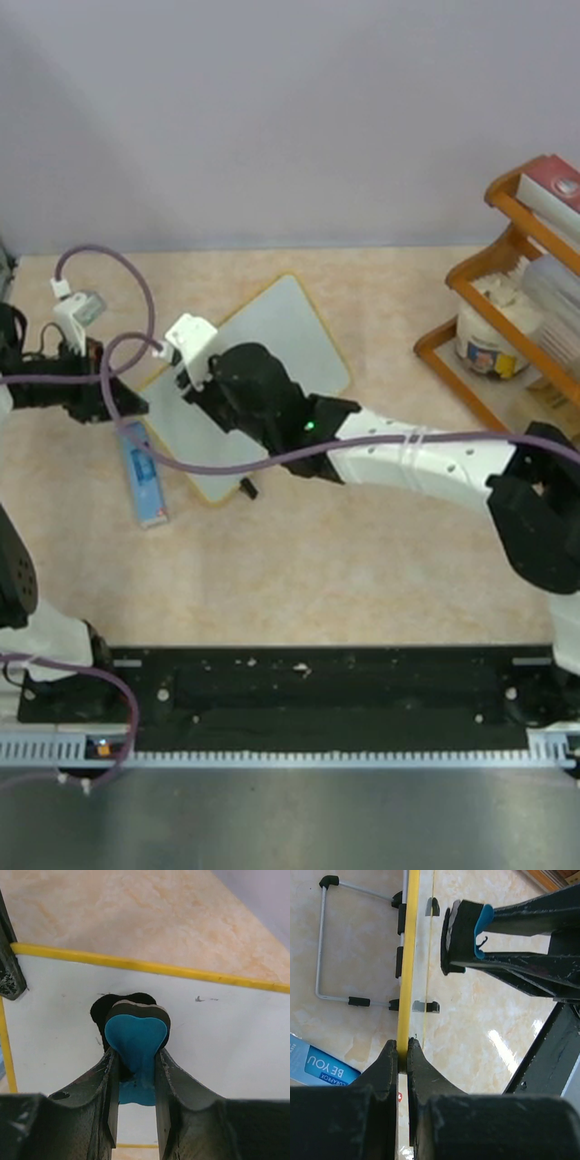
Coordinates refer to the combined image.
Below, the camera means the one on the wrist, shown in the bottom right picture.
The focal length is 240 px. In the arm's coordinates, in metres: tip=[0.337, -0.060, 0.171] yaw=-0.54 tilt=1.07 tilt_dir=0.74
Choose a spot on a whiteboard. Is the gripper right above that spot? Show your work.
Whiteboard: pixel (408, 960)
Spot straight below the gripper: (345, 1045)
Offset right in the picture ≈ -0.015 m (as if seen from straight overhead; perspective puts the point's pixel right of the landing spot)
Offset up in the picture ≈ 0.041 m
Picture right, in the arm's axes = (cos(yaw), sin(yaw)) = (cos(-0.54), sin(-0.54)) = (0.858, -0.514)
Picture up, in the arm's axes = (-sin(yaw), cos(yaw)) = (0.514, 0.858)
Move = offset right × picture right + offset up × picture up = -0.015 × (0.858, -0.514) + 0.041 × (0.514, 0.858) = (0.008, 0.043) m
Target = tip + move = (0.337, -0.060) + (0.008, 0.043) = (0.345, -0.017) m
Length of the move = √(0.008² + 0.043²) = 0.044 m
Lined up (within 0.02 m)? 0.044 ≥ 0.02, so no
